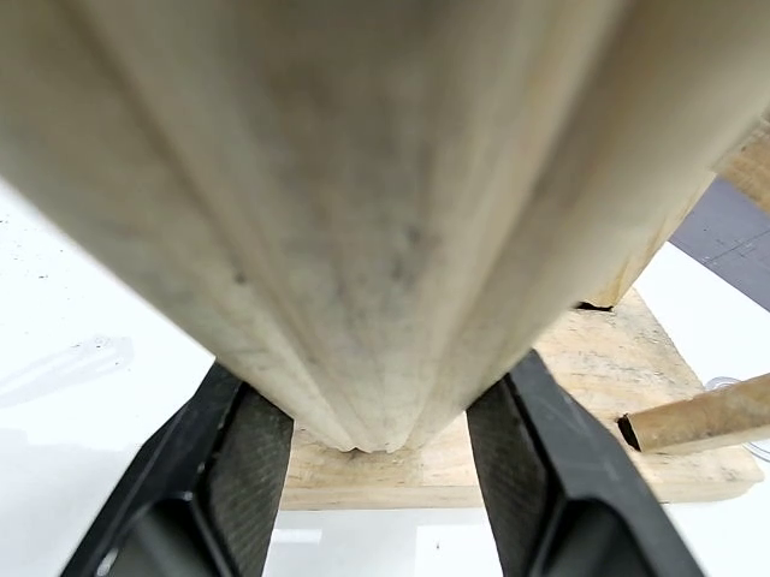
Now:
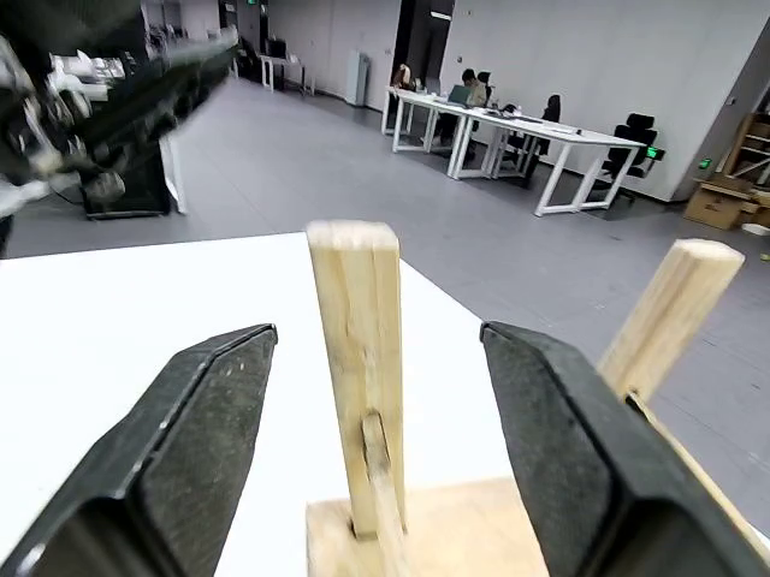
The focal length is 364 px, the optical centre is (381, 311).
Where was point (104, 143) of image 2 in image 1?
moved
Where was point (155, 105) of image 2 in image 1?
moved
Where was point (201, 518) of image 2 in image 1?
on the gripper
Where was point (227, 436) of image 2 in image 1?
on the gripper
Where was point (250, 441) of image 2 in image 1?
on the gripper
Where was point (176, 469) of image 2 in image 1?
on the gripper
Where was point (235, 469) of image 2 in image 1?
on the gripper
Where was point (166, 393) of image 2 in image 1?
on the gripper
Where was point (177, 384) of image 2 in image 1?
on the gripper
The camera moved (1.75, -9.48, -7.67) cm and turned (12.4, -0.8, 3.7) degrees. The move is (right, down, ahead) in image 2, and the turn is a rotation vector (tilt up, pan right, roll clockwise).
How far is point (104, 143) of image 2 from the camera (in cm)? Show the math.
In image 1: it moved, so can't triangulate
Depth by eye: about 15.4 cm
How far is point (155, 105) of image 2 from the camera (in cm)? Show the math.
In image 1: it moved, so can't triangulate
Depth by eye: about 14.7 cm
